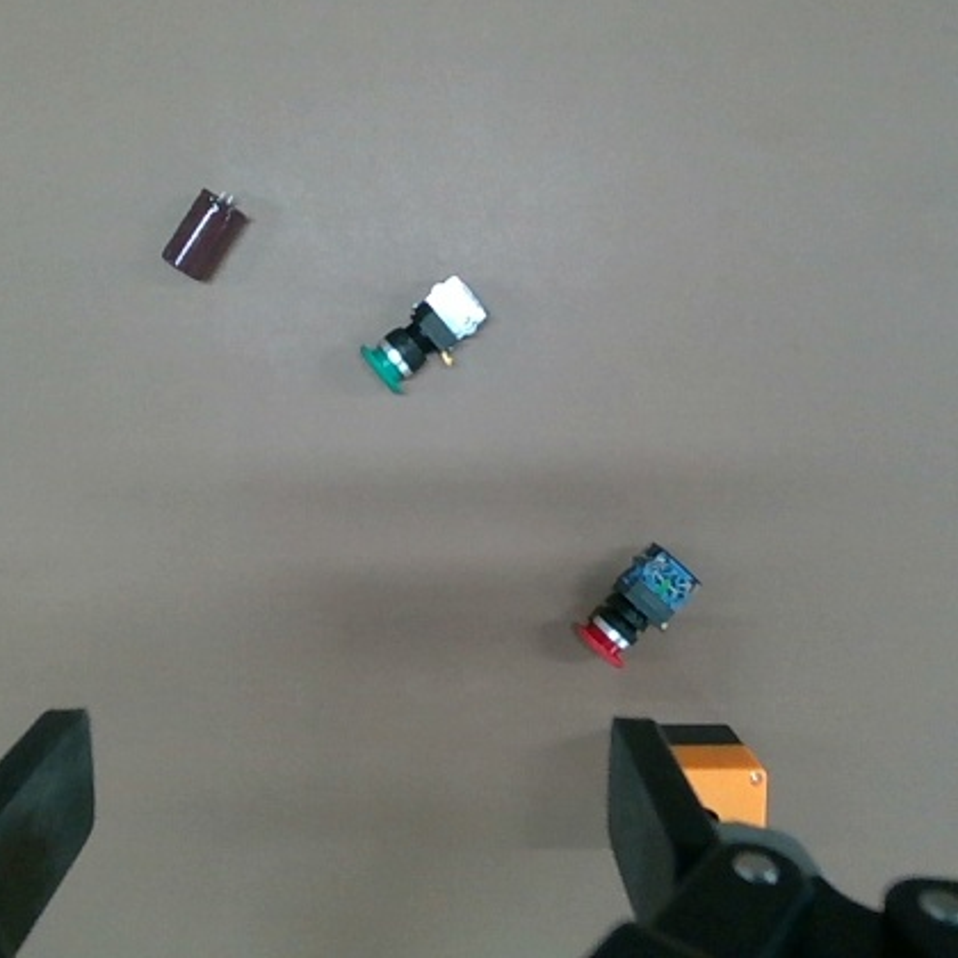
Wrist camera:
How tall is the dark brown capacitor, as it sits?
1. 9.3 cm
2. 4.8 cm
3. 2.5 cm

3. 2.5 cm

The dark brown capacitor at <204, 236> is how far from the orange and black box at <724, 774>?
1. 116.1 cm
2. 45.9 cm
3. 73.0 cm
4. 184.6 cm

2. 45.9 cm

